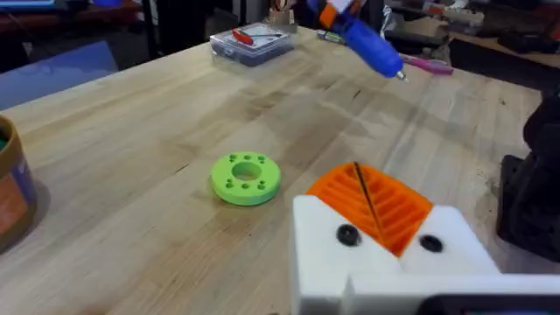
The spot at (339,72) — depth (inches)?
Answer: 29.5 in
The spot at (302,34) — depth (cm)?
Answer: 95.3 cm
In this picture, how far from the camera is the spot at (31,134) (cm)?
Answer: 45.9 cm
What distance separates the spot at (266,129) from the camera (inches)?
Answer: 20.7 in
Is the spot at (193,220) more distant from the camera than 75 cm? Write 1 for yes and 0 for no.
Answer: 0
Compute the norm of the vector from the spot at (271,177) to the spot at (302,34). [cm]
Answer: 68.3 cm
